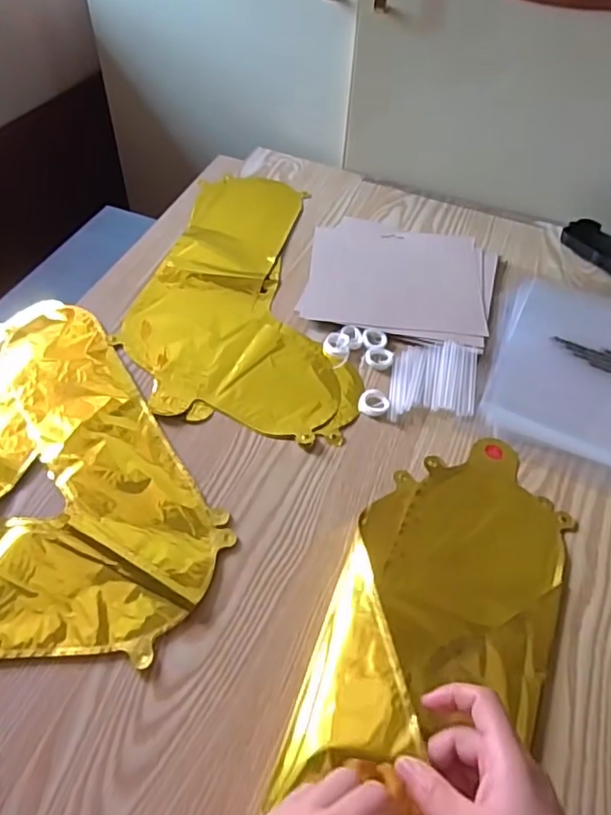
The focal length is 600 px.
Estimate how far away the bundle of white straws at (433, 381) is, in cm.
58.6
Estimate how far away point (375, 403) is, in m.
0.57
